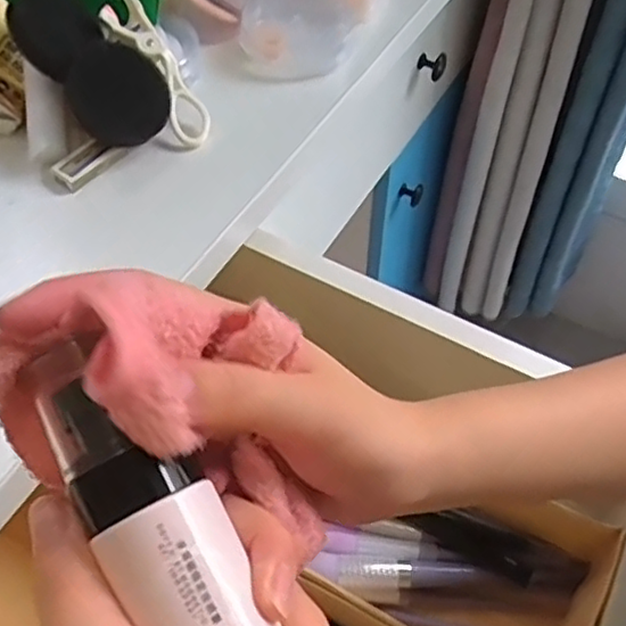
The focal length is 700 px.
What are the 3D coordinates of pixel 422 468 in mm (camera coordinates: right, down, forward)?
(35, 50, 222)

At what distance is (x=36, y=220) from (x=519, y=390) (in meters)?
0.299

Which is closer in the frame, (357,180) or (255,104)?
(255,104)

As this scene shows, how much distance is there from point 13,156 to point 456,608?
0.391 meters

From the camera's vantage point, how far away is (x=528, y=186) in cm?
92.2

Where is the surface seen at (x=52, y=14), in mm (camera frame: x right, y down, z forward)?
(-152, -175, 415)

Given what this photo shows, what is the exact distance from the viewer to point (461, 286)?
1.077 meters

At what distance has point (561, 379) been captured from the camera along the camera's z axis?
284 millimetres

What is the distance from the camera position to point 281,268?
17.80 inches

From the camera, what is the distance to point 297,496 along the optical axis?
21.4 centimetres

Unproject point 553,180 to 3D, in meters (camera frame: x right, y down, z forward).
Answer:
(0.319, -0.175, 0.912)

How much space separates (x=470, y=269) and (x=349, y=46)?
59.6cm

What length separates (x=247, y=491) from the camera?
0.677 feet

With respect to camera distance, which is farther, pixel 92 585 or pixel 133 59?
pixel 133 59

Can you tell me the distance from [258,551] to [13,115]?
352mm

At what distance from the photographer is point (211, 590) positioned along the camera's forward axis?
0.168m

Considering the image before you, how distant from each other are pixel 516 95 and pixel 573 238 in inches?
11.42

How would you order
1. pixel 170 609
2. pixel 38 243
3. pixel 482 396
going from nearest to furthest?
1. pixel 170 609
2. pixel 482 396
3. pixel 38 243

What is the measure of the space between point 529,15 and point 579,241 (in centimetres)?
41.4

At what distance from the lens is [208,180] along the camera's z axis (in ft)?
1.466

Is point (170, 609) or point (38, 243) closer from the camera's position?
point (170, 609)

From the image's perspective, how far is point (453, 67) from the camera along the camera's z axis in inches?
30.72

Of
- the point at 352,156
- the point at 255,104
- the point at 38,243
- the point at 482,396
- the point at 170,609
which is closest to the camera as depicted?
the point at 170,609
